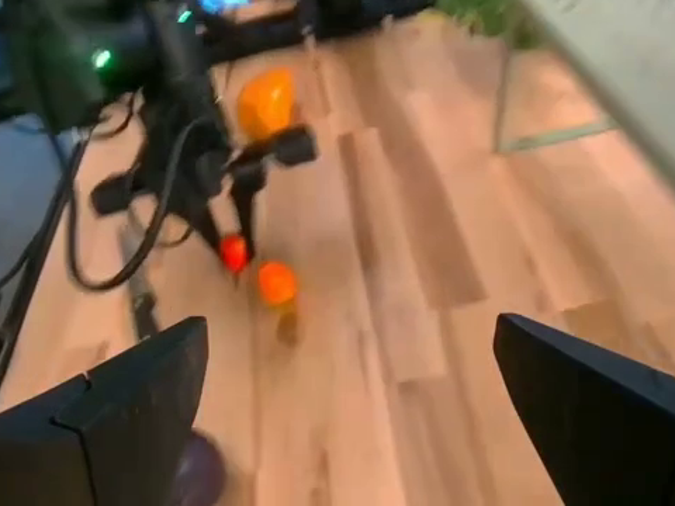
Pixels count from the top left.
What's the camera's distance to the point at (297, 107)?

I'd estimate 0.538 meters.

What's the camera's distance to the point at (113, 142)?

I'd estimate 0.567 meters.

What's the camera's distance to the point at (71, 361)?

I'd estimate 0.370 meters.

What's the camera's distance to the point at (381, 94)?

I'd estimate 0.524 meters.

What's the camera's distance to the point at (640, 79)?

I'd estimate 0.233 meters.

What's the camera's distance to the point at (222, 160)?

I'd estimate 0.311 meters.

